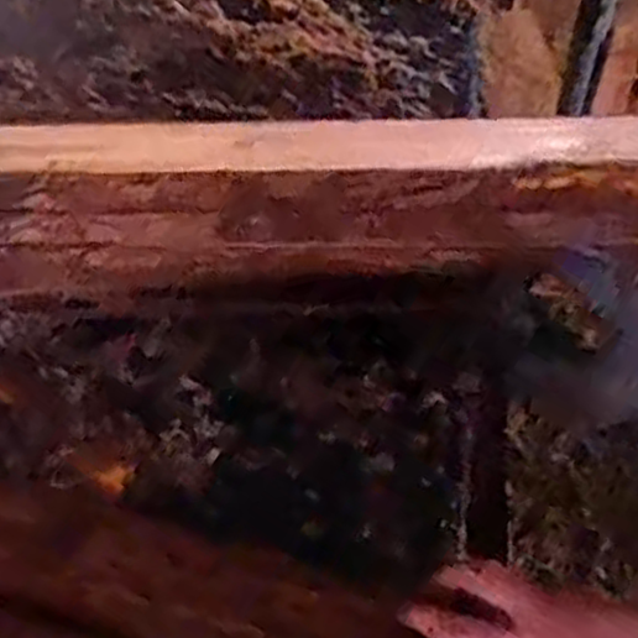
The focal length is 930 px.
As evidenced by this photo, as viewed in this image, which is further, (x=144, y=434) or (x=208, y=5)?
(x=208, y=5)

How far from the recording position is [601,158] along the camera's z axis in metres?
0.599

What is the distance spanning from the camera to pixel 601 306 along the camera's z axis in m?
0.558

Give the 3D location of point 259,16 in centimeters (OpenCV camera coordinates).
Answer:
(-5.7, -28.5, 88.7)

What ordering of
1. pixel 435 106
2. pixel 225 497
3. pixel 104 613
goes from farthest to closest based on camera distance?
pixel 435 106, pixel 225 497, pixel 104 613

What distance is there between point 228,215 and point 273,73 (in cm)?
28.3

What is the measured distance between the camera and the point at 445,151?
60.6cm

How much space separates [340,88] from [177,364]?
1.023 feet

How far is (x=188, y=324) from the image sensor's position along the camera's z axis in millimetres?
645

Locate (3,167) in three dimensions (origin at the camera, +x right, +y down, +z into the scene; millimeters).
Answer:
(-195, -93, 572)

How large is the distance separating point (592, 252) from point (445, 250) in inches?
3.47

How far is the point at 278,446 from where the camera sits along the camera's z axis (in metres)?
0.592

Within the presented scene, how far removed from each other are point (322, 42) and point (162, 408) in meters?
0.405

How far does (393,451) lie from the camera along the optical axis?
59.7 cm

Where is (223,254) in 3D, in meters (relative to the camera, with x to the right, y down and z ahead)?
(-0.060, -0.040, 0.579)

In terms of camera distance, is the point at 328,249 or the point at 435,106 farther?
the point at 435,106

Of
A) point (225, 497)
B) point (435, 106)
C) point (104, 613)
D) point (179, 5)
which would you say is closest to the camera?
point (104, 613)

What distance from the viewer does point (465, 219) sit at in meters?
0.579

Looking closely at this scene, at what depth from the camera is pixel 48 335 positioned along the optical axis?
2.086ft

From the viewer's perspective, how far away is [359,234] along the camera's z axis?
22.80 inches

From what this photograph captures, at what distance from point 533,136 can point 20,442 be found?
1.275ft

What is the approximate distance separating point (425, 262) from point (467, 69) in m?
0.341
